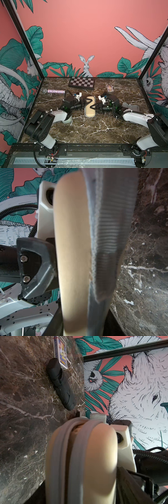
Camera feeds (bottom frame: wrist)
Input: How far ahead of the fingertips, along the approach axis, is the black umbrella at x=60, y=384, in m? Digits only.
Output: 0.230
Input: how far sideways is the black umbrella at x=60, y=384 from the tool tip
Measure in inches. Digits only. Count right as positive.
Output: -3.1
